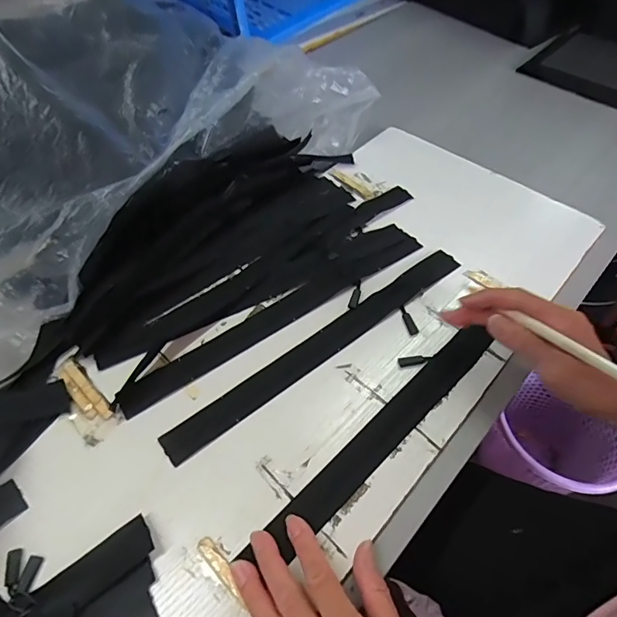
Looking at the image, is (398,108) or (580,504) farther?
(398,108)

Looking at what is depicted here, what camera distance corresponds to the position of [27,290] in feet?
1.325

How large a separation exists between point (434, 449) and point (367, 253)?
219 mm

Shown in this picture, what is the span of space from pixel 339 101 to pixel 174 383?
1.272ft

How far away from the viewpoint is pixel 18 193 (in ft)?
1.543

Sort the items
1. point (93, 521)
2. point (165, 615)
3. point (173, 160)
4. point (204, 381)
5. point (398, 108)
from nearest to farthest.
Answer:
point (165, 615) < point (93, 521) < point (204, 381) < point (173, 160) < point (398, 108)

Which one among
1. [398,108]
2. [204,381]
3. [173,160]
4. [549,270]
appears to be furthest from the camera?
[398,108]

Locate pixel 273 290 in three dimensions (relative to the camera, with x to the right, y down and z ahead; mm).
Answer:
(-37, -19, 470)

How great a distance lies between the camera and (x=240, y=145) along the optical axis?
52.0cm

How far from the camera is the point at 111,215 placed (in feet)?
1.339

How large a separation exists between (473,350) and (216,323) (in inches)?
9.93

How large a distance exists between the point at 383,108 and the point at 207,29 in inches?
21.84

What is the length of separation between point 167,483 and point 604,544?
398 millimetres

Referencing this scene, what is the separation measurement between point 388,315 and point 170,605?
11.94 inches

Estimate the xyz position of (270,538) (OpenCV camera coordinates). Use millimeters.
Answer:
(-27, 168, 326)

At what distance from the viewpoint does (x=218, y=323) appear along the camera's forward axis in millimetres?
448

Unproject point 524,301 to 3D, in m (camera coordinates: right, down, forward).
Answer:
(0.170, -0.005, 0.352)

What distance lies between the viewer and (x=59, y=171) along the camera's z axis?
0.467 meters

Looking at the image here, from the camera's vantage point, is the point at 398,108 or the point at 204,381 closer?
the point at 204,381

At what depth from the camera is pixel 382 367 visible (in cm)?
42.0

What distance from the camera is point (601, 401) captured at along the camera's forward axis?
339 millimetres

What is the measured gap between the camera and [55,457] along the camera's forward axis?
0.369 m
